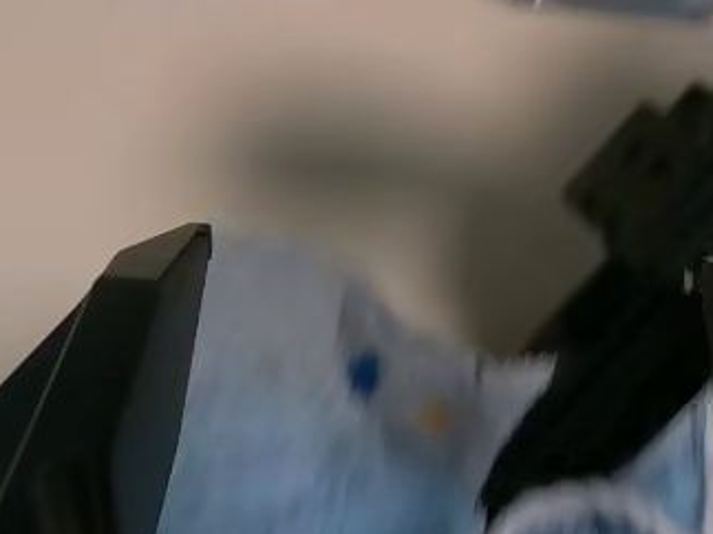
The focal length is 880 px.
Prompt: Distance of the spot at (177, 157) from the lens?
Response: about 24.8 cm

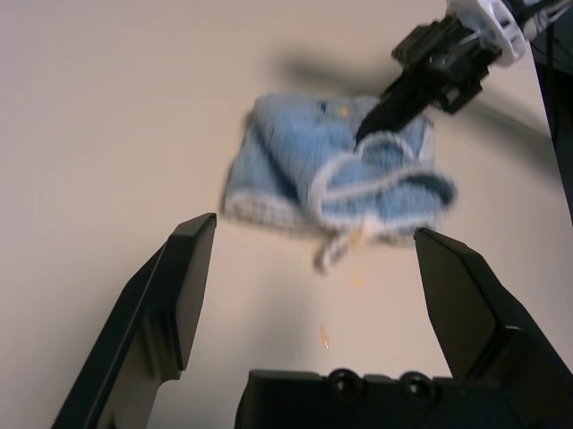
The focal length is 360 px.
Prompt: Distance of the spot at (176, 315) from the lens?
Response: about 7.9 cm

